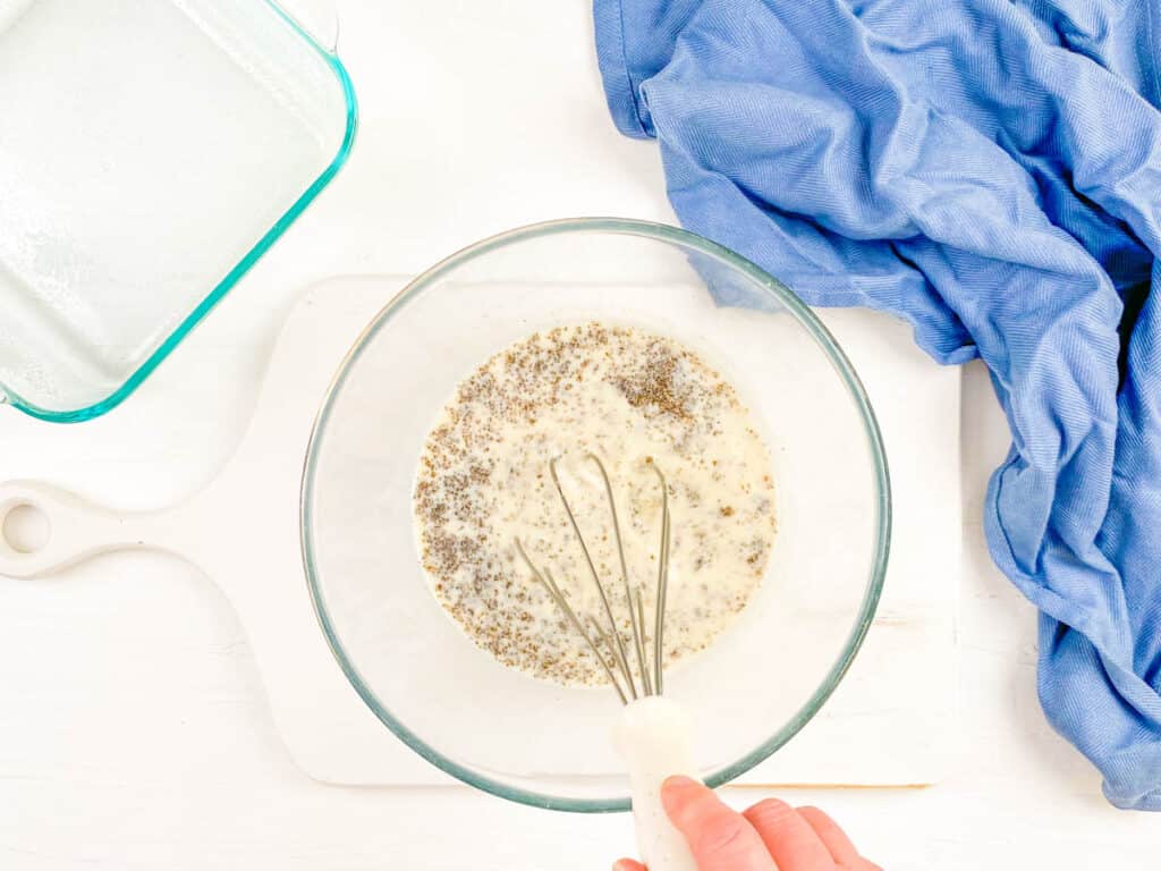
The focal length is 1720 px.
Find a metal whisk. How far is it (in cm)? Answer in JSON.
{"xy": [630, 597], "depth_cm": 71.6}
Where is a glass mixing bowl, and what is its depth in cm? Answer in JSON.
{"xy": [706, 683], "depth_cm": 73.8}
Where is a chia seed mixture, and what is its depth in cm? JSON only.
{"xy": [523, 497], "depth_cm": 74.1}
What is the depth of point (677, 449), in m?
0.739
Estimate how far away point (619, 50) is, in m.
0.768
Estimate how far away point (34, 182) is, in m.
0.792
